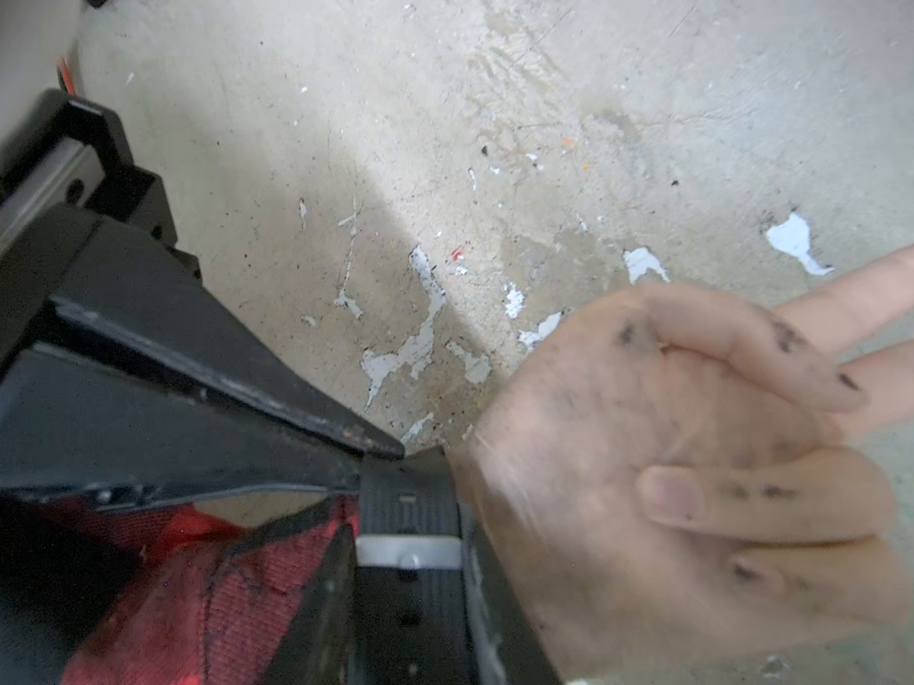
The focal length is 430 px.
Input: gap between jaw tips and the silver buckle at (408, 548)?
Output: Approximately 10 millimeters.
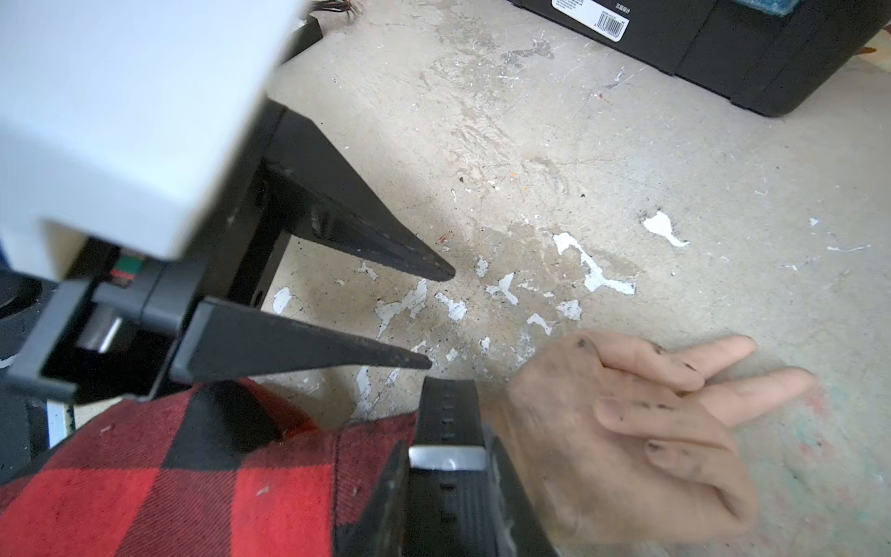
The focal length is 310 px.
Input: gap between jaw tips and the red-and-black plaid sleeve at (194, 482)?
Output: Approximately 86 millimeters.
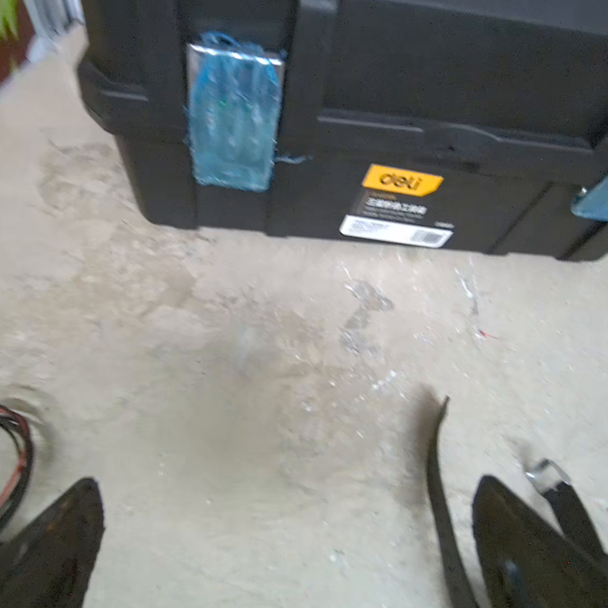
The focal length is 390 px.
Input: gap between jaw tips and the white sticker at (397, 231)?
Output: Approximately 232 millimeters.
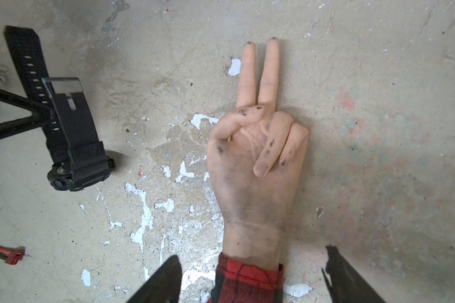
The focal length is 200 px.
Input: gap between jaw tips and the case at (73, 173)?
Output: Approximately 195 millimeters.
